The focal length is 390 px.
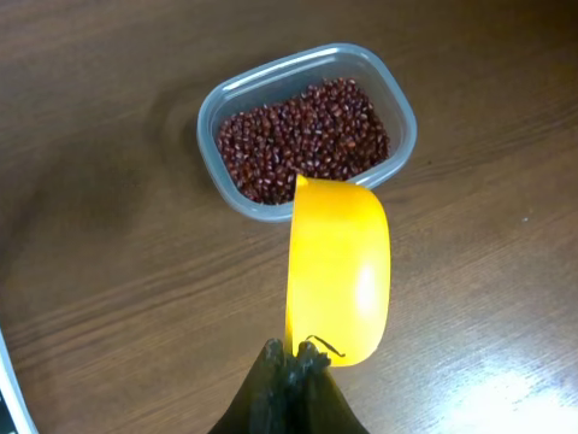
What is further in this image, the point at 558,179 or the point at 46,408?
the point at 558,179

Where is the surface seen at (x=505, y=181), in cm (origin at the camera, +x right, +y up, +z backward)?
(21.2, 3.5, -37.9)

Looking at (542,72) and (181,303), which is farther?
(542,72)

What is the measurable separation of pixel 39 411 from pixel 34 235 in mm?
138

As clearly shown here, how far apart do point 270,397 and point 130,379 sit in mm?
286

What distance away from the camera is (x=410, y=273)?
34.7 cm

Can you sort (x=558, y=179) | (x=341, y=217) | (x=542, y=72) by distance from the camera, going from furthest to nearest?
(x=542, y=72), (x=558, y=179), (x=341, y=217)

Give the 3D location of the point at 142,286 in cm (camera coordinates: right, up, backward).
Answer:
(-12.1, -5.7, -32.6)

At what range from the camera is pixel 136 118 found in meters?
0.364

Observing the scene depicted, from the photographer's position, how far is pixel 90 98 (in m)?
0.366

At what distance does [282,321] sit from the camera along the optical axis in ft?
1.075

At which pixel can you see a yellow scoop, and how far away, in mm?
(336,265), 96 mm

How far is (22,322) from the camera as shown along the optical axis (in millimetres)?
310

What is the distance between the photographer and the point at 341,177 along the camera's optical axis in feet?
1.041

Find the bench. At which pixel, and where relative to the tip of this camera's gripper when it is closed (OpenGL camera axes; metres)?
(58, 145), offset (-0.208, 0.099, -0.256)

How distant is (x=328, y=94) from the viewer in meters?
0.340

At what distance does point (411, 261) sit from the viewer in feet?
1.150

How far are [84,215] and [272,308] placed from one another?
7.08 inches
